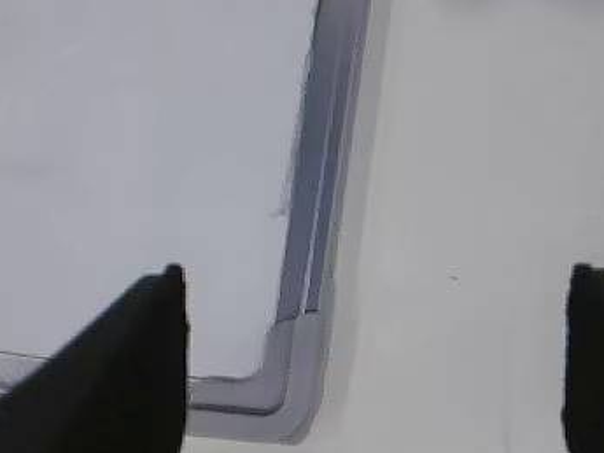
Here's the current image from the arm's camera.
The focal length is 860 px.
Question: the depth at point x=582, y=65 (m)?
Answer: 0.344 m

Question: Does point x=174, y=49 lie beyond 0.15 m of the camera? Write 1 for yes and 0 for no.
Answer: 1

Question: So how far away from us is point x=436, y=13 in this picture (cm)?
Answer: 35.1 cm

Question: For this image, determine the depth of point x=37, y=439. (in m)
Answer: 0.083 m

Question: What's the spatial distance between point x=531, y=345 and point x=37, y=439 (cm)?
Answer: 28.0 cm

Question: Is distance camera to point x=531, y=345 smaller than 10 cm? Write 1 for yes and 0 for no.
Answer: 0

